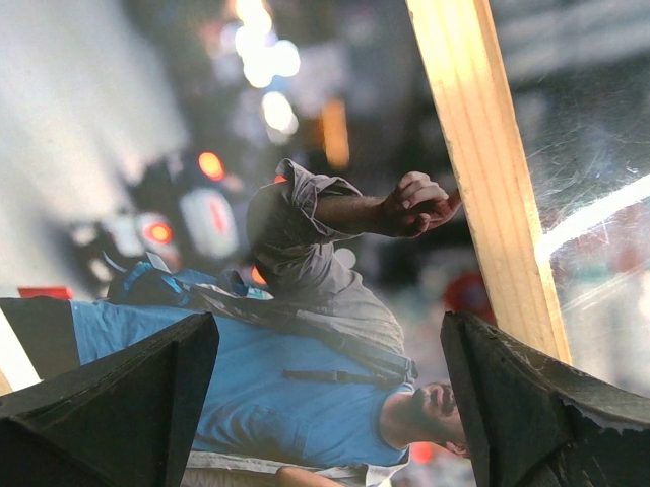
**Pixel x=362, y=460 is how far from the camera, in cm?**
18.0 cm.

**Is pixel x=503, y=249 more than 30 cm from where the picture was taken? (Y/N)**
N.

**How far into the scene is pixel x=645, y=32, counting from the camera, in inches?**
4.3 in.

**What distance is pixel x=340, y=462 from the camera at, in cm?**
18.2 cm.

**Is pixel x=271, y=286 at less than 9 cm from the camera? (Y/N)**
N.

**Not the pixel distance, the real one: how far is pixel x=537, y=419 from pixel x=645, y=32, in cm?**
10.3 cm.

